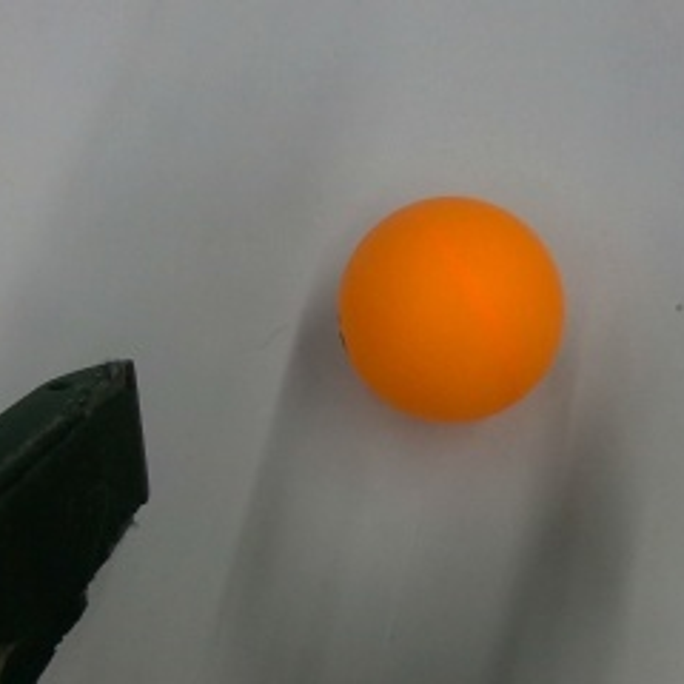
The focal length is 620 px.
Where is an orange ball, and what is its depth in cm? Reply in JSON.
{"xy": [451, 283], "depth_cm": 9.7}
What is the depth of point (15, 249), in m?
0.144
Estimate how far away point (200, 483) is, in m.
0.129
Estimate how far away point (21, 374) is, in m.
0.137
